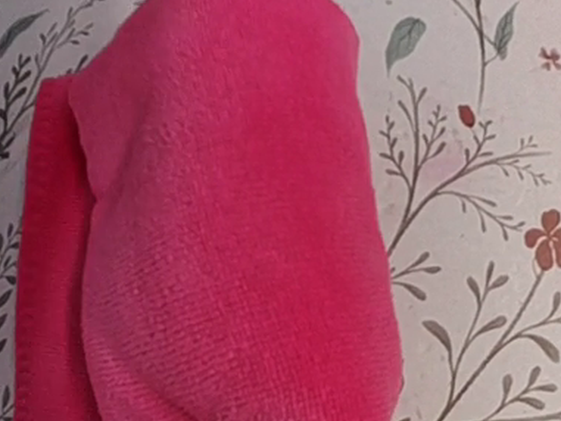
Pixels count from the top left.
How far is the spot at pixel [97, 399] from me, looking through this camera in millimetres? Roughly is fine.
I'd say 93 mm.
Where along the depth axis is the spot at pixel [97, 311], counting from the camera in millimetres? Roughly is fine.
That's 87 mm.
Tell me how far it is between the spot at pixel [56, 56] and the spot at pixel [97, 311]. In millimetres, please. Roughly is fine.
Best guess: 124 mm.
The spot at pixel [407, 233] closer than the spot at pixel [124, 50]?
No.
